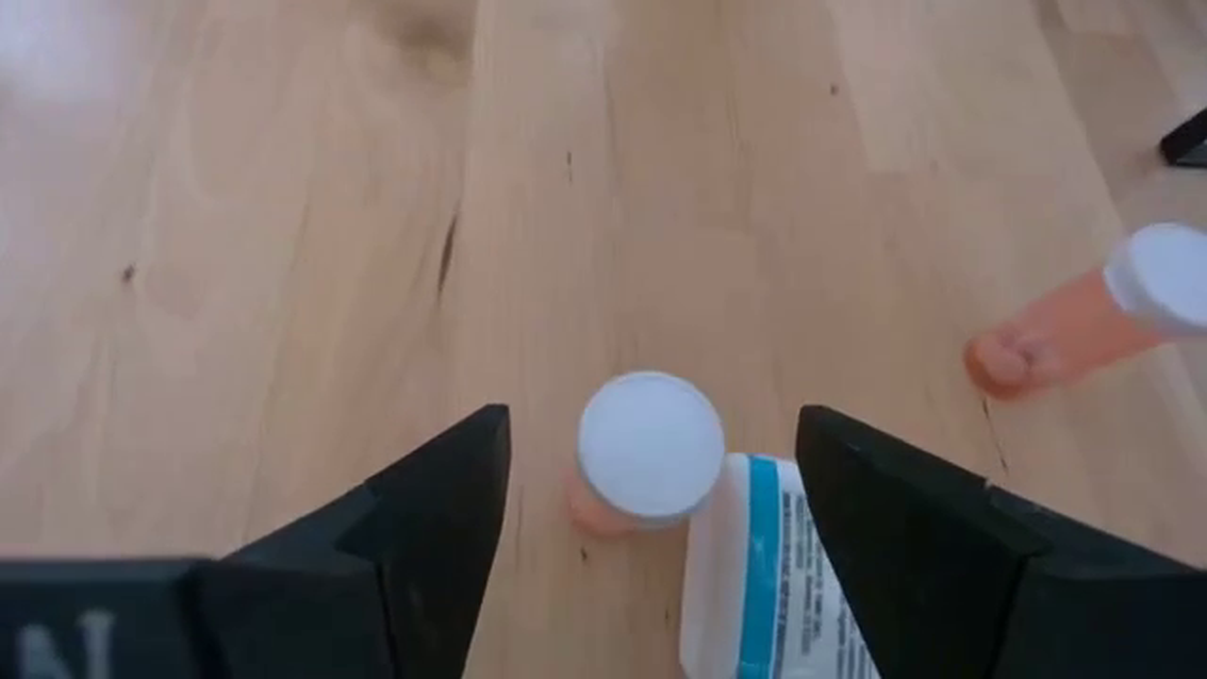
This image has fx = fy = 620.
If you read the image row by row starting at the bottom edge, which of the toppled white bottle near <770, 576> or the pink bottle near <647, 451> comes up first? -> the toppled white bottle
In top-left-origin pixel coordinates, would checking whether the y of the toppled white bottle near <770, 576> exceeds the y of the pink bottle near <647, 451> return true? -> yes
